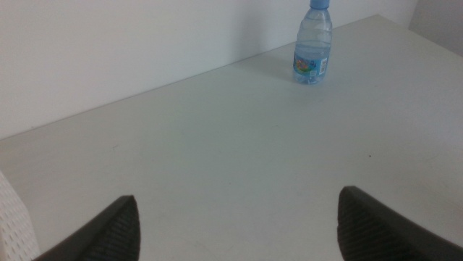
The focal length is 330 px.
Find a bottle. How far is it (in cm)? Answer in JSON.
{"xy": [314, 35], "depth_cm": 57.5}
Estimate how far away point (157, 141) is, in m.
0.56
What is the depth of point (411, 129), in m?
0.55
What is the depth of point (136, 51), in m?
0.58
